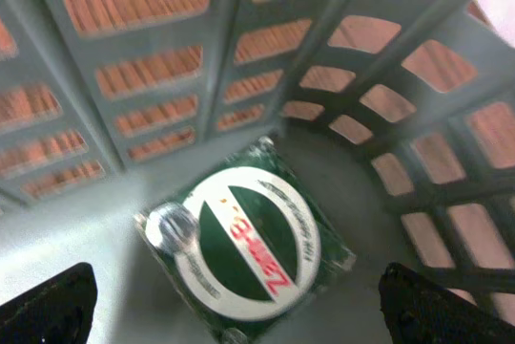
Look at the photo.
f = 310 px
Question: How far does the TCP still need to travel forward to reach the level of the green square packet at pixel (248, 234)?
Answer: 2.8 cm

